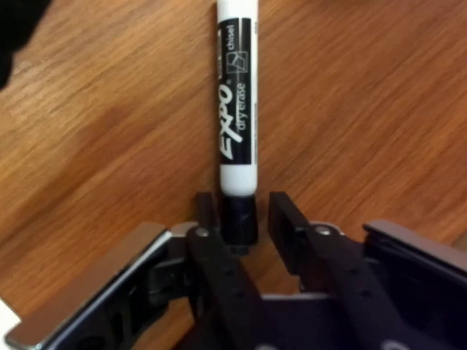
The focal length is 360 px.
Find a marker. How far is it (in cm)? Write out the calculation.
Position in the image: (237, 96)
Opposite edges: (219, 123), (257, 123)
Apparent size = 257 - 219 = 38 px
Physical size ≈ 1.7 cm
Distance = focal length × physical size / apparent size = 360 × 1.7 / 38 = 16.1 cm
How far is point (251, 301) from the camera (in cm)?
8.5
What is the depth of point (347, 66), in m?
0.179
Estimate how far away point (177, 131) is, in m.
0.167
